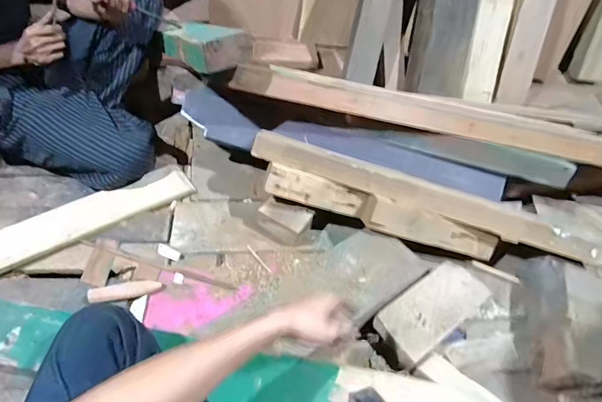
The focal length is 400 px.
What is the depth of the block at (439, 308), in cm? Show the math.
Edges: (390, 344), (475, 276)
Actual size ≈ 22.0 cm
Size in pixels = √((475 - 390)² + (344 - 276)²) = 109 px
Distance = focal length · actual size / size in pixels = 400 · 22.0 / 109 = 80.7 cm
